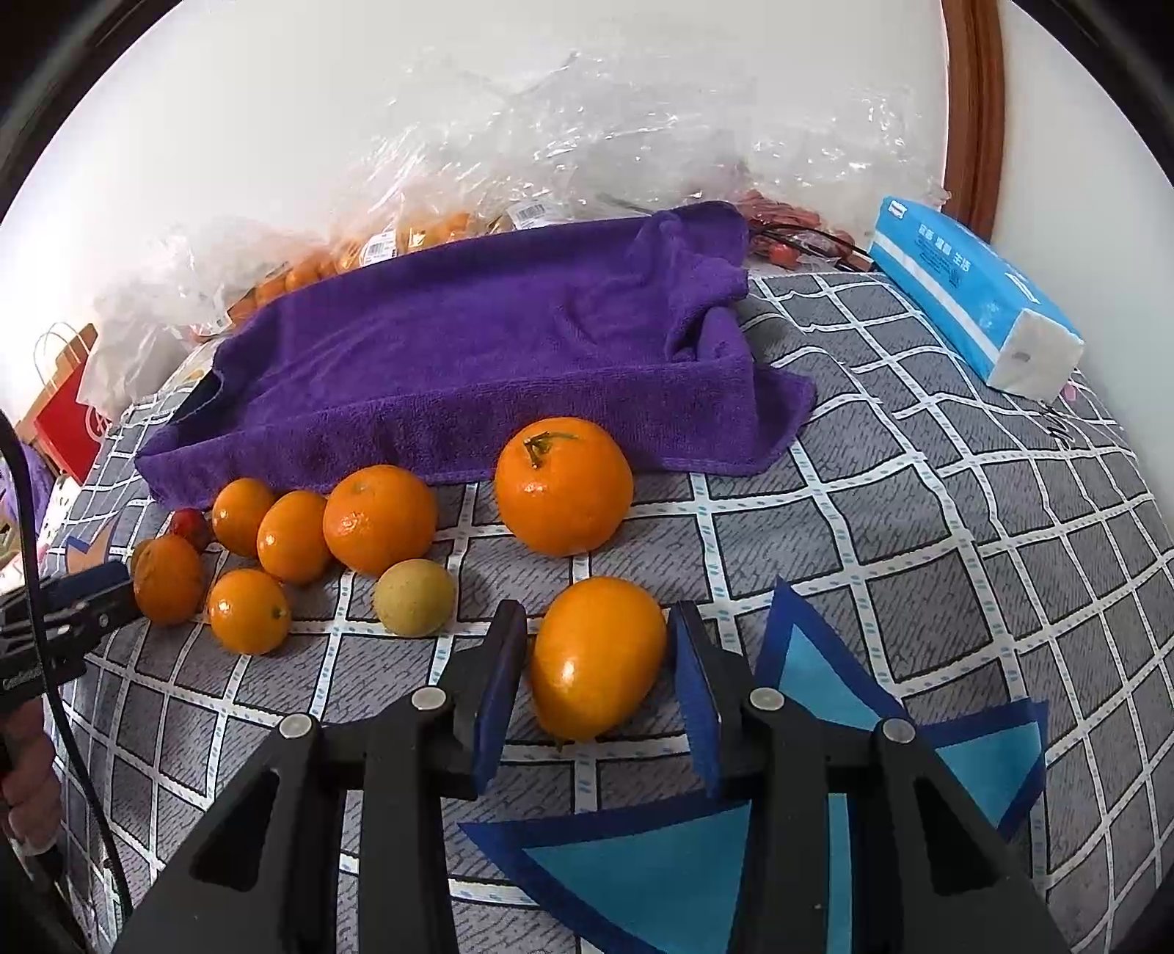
Distance from camera: which is greater, the purple towel near (417,362) or the pale yellow fruit near (413,601)? -> The purple towel
Would the orange near (560,478) make it through a 0.02 m-wide passage? (yes/no) -> No
How far does the camera sit from the orange near (560,478)? In m, please. -> ~0.123 m
